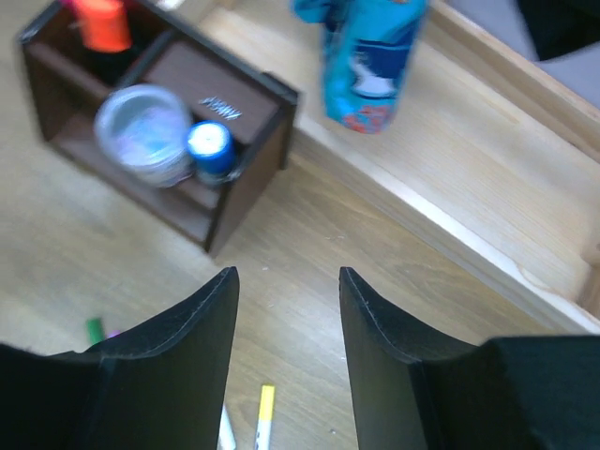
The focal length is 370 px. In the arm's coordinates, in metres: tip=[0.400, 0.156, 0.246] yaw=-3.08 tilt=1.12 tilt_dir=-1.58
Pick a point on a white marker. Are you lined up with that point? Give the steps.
White marker: pixel (267, 394)
Going straight down, the gripper lands at: (264, 301)
Gap right in the image ≈ 0.003 m
Gap up in the image ≈ -0.086 m
Image right, in the arm's axes = (cos(yaw), sin(yaw)) = (cos(-3.08), sin(-3.08)) = (-0.998, -0.062)
Image up, in the arm's axes = (-sin(yaw), cos(yaw)) = (0.062, -0.998)
Move = gap right × image right + gap up × image up = 0.003 × (-0.998, -0.062) + (-0.086) × (0.062, -0.998) = (-0.008, 0.086) m
New position = tip + move = (0.400, 0.156) + (-0.008, 0.086) = (0.392, 0.242) m
Distance to move = √((-0.008)² + 0.086²) = 0.086 m
Lined up (within 0.02 m)? 0.086 ≥ 0.02, so no
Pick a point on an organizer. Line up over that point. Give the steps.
Organizer: pixel (221, 89)
Going straight down, the gripper lands at: (264, 301)
Gap right in the image ≈ -0.040 m
Gap up in the image ≈ 0.148 m
Image right, in the arm's axes = (cos(yaw), sin(yaw)) = (cos(-3.08), sin(-3.08)) = (-0.998, -0.062)
Image up, in the arm's axes = (-sin(yaw), cos(yaw)) = (0.062, -0.998)
Move = gap right × image right + gap up × image up = -0.040 × (-0.998, -0.062) + 0.148 × (0.062, -0.998) = (0.049, -0.145) m
New position = tip + move = (0.400, 0.156) + (0.049, -0.145) = (0.449, 0.011) m
Distance to move = √(0.049² + (-0.145)²) = 0.153 m
Already lined up (within 0.02 m)? 0.153 ≥ 0.02, so no
